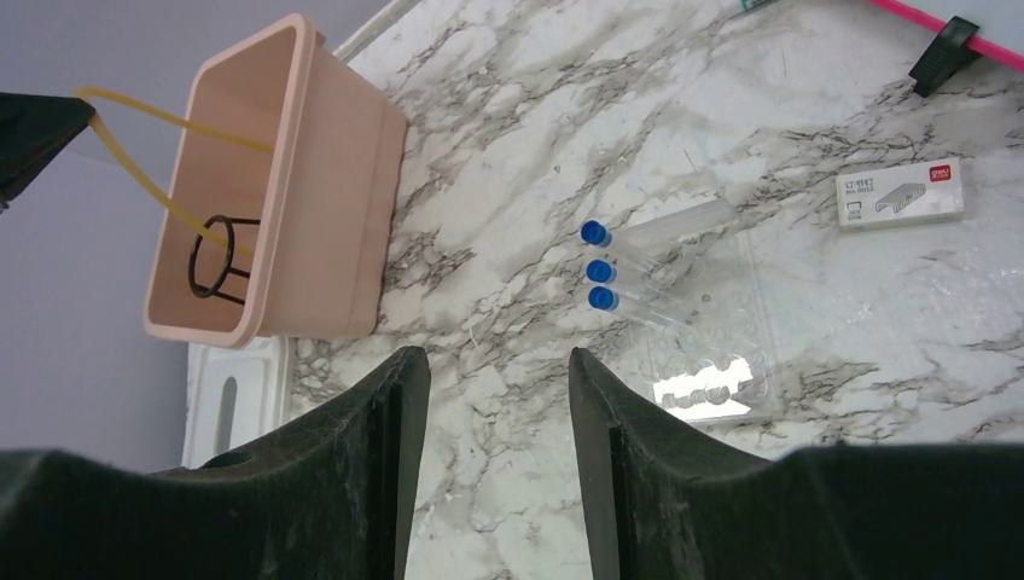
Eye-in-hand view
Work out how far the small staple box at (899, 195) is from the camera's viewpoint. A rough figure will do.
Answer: Its depth is about 0.28 m.
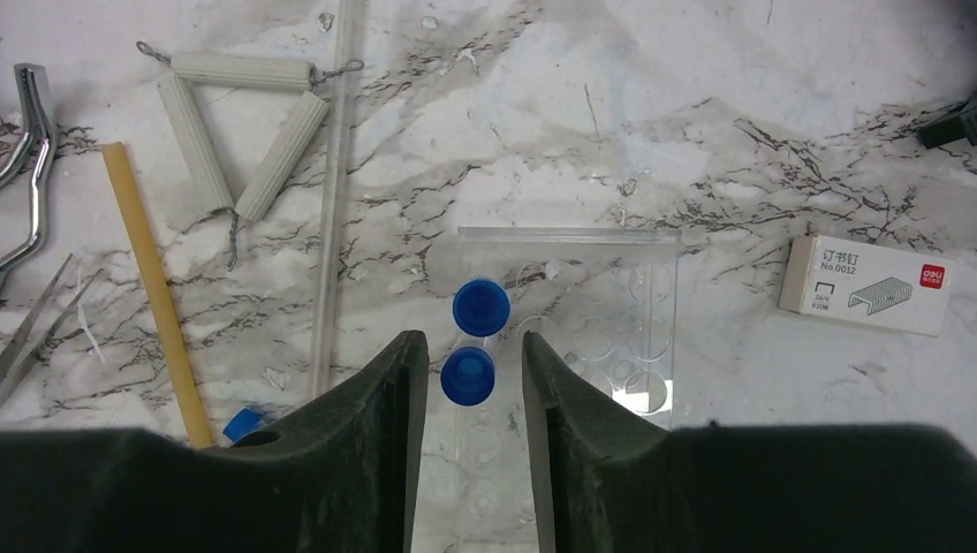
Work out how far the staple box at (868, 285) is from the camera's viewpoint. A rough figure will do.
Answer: Its depth is about 0.19 m.
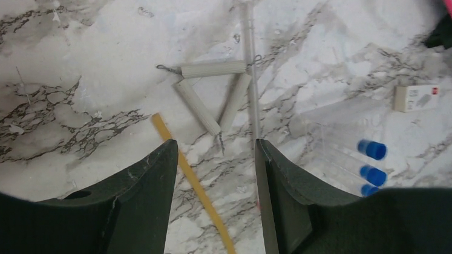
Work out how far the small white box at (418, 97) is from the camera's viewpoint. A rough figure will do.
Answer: Its depth is about 0.30 m.
